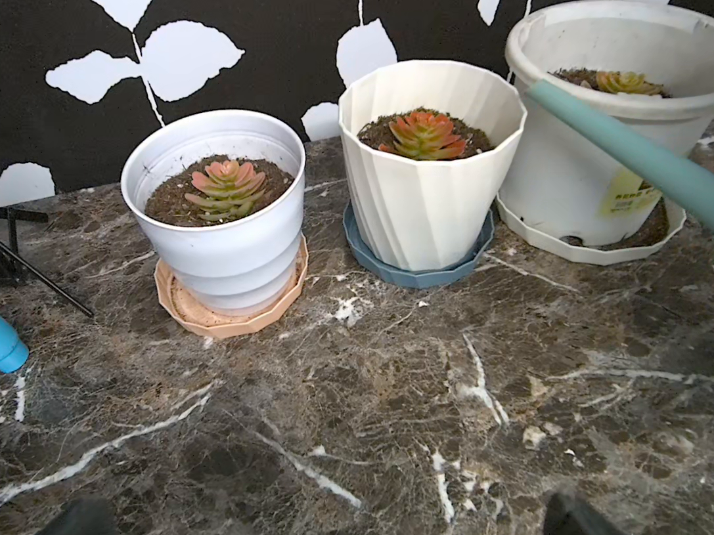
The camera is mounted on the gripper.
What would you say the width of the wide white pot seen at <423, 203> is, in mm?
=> That'd be about 117 mm.
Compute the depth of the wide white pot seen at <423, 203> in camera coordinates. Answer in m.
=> Roughly 0.313 m.
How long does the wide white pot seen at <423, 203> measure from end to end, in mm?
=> Best guess, 164 mm.
